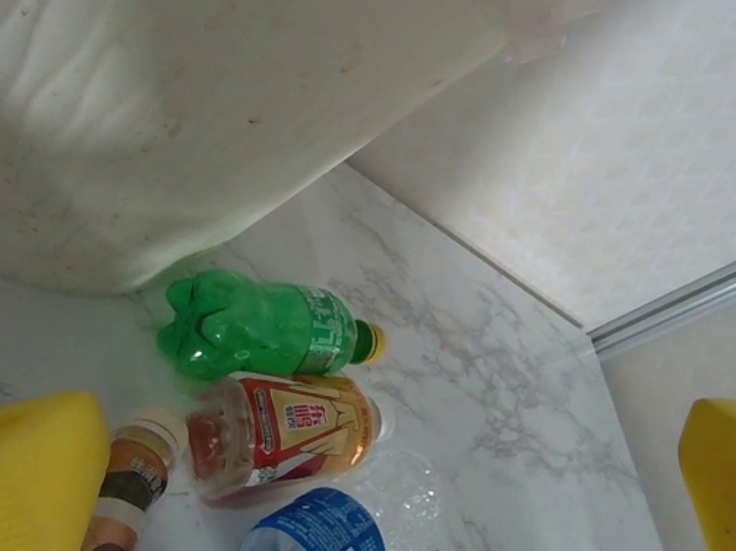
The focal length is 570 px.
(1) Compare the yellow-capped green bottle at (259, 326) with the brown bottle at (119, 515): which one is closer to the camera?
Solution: the brown bottle
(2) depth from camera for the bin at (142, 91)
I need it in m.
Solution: 0.20 m
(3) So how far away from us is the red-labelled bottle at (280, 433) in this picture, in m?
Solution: 0.29 m
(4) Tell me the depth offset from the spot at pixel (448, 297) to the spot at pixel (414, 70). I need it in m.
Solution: -0.40 m
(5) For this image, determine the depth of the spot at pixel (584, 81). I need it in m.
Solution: 0.54 m
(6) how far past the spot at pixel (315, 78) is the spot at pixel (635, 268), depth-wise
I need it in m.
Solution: 0.60 m
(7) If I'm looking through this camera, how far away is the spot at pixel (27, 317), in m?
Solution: 0.29 m
